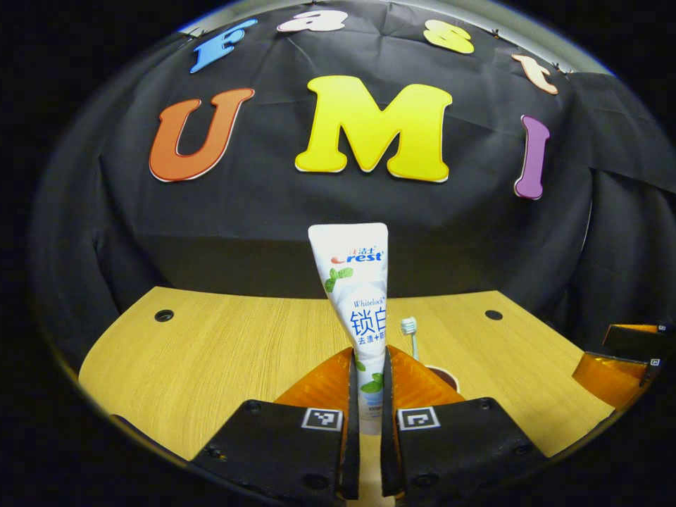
**What distance separates pixel (345, 175) from the camera? [metres] Round it. Digits only.**
0.46

**What distance separates pixel (337, 136) from the camera? [metres] Round it. Digits only.**
0.43

**What distance separates pixel (344, 317) from the camera? [metres] Round it. Digits only.**
0.11

**What distance separates pixel (251, 217) from the camera? [metres] Round it. Digits only.**
0.48

**What distance separates pixel (441, 317) from the camera? [metres] Round it. Digits only.**
0.50

**What distance separates pixel (448, 134) from the camera? [metres] Round it. Digits only.**
0.42

**Tell me the distance from the camera to pixel (262, 179). [metres] Round it. Digits only.**
0.45

**How far off is pixel (251, 217) from pixel (345, 175)? [metres] Round it. Digits only.**
0.23

